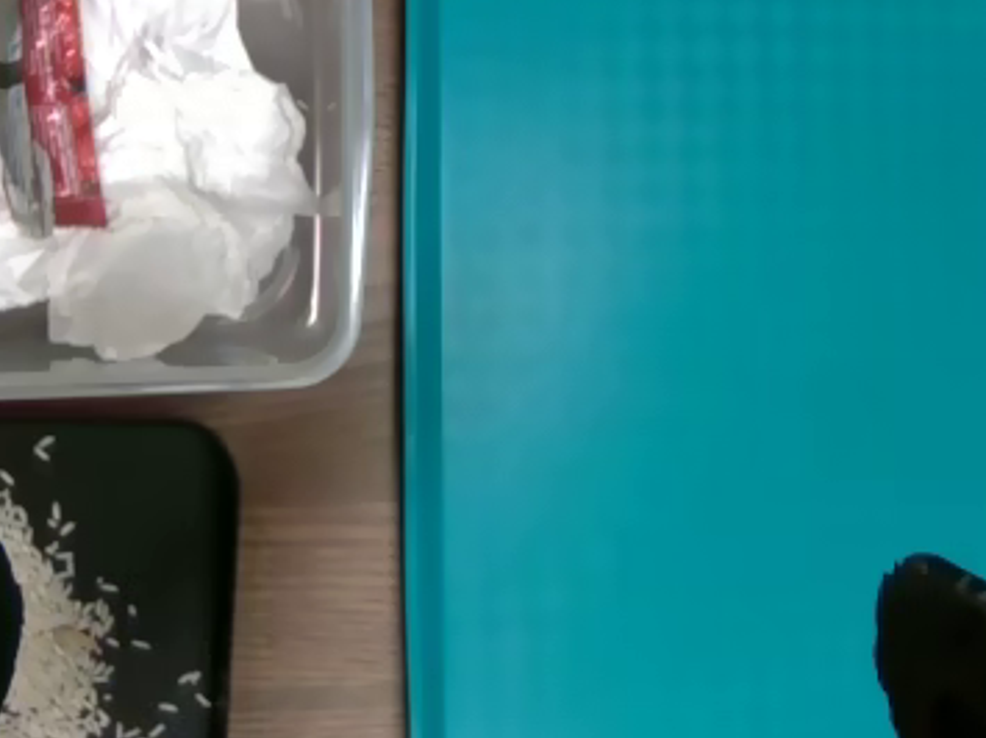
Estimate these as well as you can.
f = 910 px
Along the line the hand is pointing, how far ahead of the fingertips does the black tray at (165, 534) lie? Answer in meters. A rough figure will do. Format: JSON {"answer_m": 0.20}
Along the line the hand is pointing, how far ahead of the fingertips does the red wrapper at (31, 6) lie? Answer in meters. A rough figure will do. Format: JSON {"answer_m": 0.21}
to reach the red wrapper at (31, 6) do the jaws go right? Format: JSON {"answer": false}
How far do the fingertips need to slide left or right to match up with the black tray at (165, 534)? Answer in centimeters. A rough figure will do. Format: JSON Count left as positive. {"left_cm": 11}
